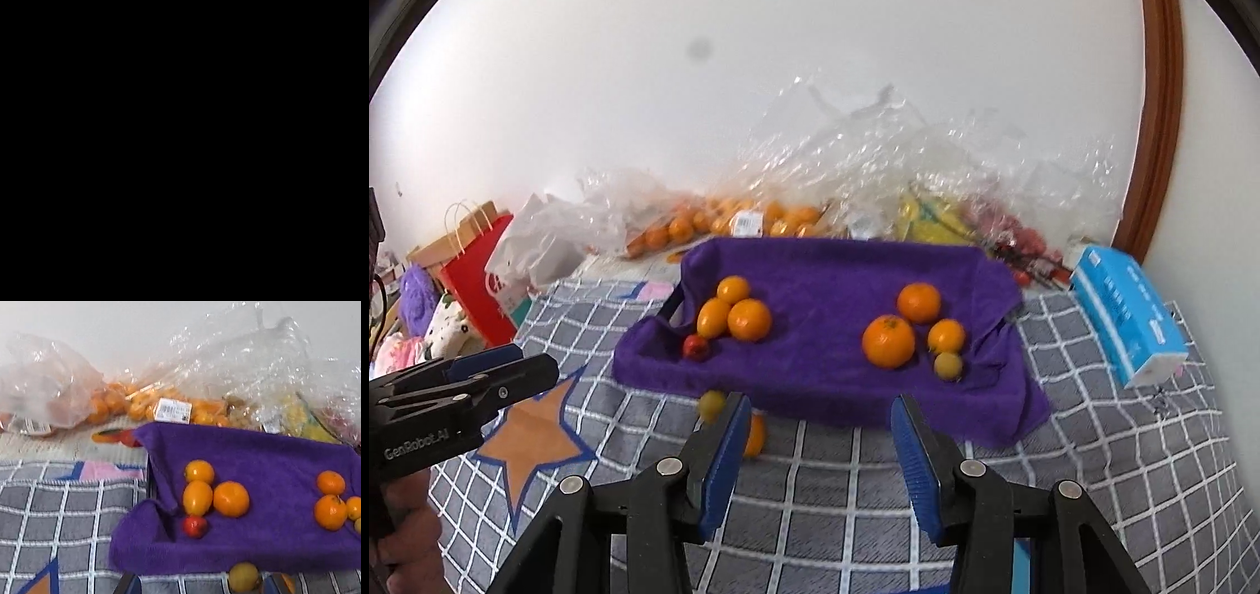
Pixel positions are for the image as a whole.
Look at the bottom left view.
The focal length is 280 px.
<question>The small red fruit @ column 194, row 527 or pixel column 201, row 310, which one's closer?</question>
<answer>small red fruit @ column 194, row 527</answer>
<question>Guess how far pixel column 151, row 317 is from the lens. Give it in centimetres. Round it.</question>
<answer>45</answer>
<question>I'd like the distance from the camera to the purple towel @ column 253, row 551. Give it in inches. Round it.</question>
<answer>9</answer>
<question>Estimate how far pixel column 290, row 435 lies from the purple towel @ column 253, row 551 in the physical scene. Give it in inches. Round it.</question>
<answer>10</answer>
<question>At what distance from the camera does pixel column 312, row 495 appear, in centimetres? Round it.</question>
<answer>35</answer>
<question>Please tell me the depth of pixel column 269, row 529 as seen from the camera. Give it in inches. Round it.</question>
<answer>12</answer>
